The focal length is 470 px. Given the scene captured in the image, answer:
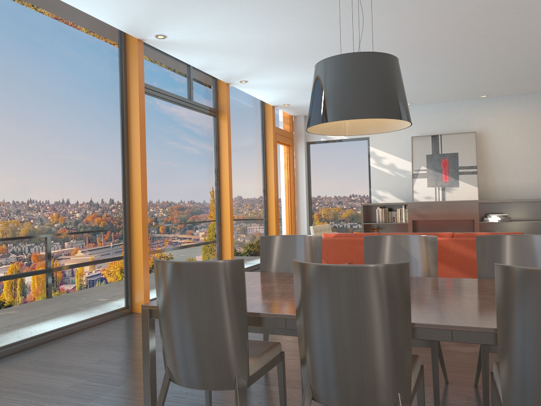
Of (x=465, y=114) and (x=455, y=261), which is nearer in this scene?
(x=455, y=261)

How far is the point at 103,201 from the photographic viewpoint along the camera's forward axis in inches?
199

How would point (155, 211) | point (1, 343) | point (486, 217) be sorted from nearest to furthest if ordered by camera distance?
point (1, 343) < point (155, 211) < point (486, 217)

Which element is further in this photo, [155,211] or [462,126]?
[462,126]

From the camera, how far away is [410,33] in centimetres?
545

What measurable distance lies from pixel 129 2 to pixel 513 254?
391cm

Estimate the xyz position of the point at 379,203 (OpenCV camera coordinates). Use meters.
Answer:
(2.14, 0.09, 9.22)

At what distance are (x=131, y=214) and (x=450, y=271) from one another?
357cm

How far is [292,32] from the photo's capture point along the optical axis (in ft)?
17.5

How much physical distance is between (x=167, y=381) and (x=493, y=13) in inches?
191

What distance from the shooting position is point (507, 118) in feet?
29.5

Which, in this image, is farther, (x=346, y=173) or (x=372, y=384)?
(x=346, y=173)

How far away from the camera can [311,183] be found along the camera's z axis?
10.5m

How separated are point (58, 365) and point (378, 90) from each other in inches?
123

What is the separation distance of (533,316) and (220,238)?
612 cm

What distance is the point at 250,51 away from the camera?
233 inches

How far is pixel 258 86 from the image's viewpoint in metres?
7.75

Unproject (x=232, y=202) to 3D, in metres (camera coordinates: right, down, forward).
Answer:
(-0.61, 0.05, 7.50)

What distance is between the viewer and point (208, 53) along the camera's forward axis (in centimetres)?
597

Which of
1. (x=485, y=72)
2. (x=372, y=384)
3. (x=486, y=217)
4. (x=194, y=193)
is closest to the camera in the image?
(x=372, y=384)

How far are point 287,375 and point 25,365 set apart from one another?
2.06m

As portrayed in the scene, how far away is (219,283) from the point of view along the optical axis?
201 cm

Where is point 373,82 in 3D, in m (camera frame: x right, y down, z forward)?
(0.51, -0.57, 2.31)
